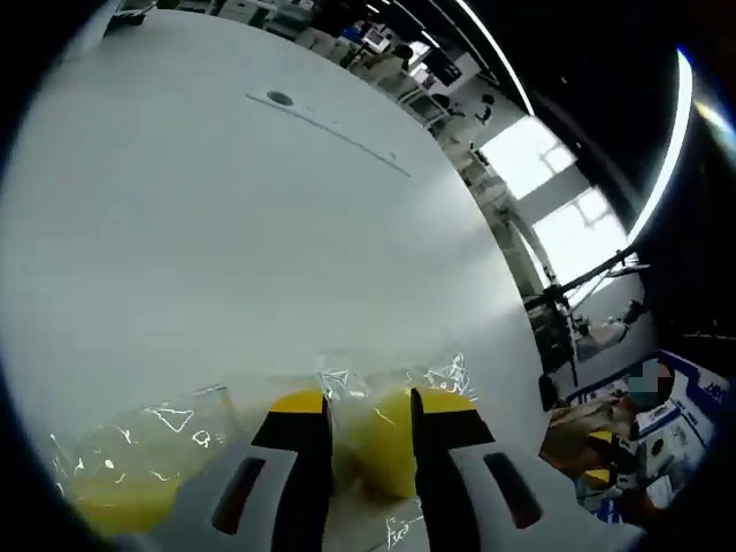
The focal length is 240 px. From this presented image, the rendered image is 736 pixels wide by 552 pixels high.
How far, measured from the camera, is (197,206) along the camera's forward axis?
0.389 feet

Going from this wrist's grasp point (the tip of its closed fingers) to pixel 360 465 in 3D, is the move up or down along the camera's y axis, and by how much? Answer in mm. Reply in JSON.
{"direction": "down", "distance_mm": 63}

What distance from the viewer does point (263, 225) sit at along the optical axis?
0.491 feet

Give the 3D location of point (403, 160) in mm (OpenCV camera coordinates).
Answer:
(58, -215, 415)

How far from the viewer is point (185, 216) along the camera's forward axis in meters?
0.11

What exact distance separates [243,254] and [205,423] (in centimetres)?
9.6

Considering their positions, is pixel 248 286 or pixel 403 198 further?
pixel 403 198

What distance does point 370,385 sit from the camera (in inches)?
5.91

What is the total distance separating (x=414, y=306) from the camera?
22.5cm

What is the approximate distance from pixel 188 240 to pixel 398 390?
0.558 ft

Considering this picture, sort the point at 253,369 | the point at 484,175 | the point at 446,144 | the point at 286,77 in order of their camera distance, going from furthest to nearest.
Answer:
1. the point at 484,175
2. the point at 446,144
3. the point at 286,77
4. the point at 253,369

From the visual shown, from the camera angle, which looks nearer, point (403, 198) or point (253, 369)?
point (253, 369)

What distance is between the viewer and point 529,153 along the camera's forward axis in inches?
152.26

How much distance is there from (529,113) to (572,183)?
6.381ft

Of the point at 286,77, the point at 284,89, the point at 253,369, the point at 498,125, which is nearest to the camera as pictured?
the point at 253,369

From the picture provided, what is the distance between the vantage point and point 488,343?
311 mm

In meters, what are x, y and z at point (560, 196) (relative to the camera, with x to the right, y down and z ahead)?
(3.643, -1.546, 3.467)

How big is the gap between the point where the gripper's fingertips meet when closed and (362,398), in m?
0.03

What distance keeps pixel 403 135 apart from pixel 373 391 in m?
0.59

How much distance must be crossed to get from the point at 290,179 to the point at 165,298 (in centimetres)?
14.1

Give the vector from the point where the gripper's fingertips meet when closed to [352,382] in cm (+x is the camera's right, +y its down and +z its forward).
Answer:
(-1.0, 1.6, 1.8)

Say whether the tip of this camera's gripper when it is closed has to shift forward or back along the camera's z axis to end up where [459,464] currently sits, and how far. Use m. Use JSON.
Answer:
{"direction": "back", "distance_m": 0.071}

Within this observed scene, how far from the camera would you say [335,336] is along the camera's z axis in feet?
0.49

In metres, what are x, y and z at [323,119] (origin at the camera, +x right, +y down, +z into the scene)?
(-0.069, -0.224, 0.290)

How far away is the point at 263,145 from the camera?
184 mm

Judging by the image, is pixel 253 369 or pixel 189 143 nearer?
pixel 253 369

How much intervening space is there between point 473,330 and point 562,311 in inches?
22.48
